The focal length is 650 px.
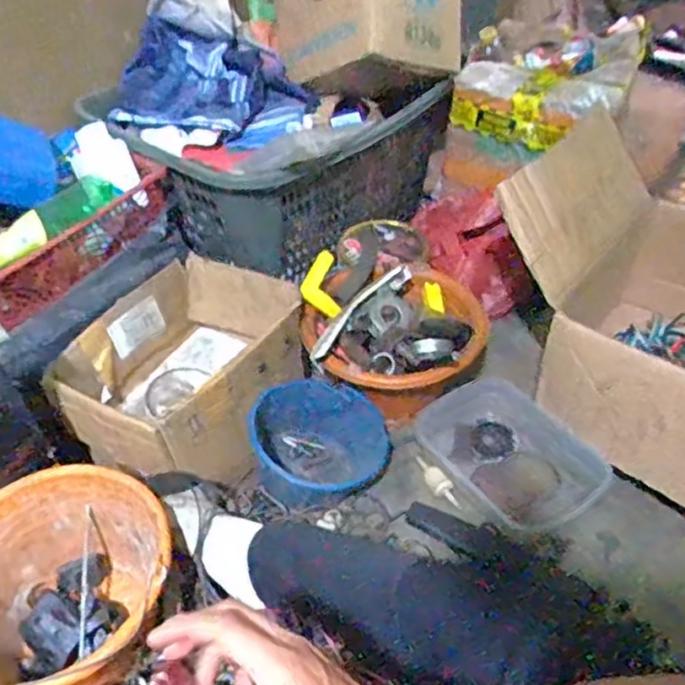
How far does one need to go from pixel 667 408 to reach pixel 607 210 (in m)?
0.399

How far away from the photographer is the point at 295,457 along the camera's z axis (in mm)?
941

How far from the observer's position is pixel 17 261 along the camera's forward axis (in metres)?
0.807

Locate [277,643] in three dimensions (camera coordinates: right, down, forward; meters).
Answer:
(-0.037, 0.171, 0.362)

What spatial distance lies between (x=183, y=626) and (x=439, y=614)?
0.493m

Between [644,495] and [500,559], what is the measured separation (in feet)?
0.704

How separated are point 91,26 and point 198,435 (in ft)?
2.256

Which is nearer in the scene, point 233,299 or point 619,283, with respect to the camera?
point 233,299

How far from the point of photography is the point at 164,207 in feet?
3.286

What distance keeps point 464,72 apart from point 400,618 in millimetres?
844

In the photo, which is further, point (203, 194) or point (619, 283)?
point (619, 283)

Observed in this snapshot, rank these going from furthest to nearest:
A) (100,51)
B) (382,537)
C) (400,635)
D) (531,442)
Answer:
(100,51), (531,442), (382,537), (400,635)

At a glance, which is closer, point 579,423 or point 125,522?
point 125,522

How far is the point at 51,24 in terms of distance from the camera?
39.16 inches

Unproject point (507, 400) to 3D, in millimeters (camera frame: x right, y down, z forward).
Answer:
(246, 87, 969)

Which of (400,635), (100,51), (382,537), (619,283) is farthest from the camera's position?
(619,283)

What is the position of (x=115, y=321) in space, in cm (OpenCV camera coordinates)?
(-31.5, -2.8, 90.2)

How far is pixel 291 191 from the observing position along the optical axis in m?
0.954

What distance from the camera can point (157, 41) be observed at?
1108 mm

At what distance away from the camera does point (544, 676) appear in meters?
0.737

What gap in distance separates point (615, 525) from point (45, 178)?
35.27 inches

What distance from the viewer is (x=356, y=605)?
77.2 cm

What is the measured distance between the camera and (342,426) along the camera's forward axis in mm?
939
